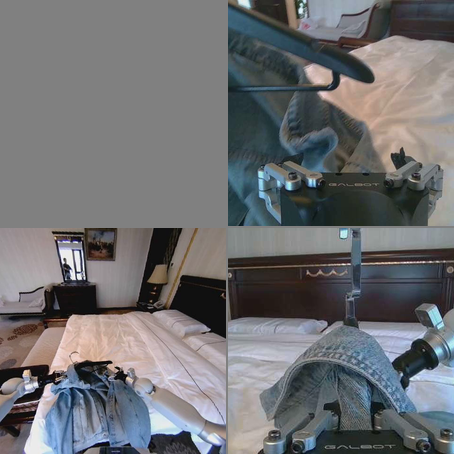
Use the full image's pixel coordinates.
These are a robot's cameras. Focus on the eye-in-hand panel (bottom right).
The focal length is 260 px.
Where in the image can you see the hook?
(354, 247)

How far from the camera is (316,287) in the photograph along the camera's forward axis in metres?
2.124

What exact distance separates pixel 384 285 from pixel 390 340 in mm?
831

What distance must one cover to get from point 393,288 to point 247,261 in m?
1.263

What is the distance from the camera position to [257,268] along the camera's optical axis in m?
2.240

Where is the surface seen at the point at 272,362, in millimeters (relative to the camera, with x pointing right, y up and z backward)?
(-295, -91, -1100)

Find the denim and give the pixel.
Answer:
(346, 358)

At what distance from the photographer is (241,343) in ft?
4.205

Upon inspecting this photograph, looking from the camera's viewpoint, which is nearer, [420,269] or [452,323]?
[452,323]

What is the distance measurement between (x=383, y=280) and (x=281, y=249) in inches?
36.28

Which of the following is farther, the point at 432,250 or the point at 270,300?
the point at 270,300

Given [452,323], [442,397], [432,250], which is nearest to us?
[452,323]

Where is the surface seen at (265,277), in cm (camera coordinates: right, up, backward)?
(-65.2, 55.0, -223.4)

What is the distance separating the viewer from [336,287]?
207.8cm

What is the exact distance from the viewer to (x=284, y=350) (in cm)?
117.5

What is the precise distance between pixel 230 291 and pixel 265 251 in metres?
0.485

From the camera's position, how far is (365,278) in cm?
201.3

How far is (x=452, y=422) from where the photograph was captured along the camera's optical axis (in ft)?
1.916

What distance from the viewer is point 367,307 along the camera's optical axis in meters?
2.053
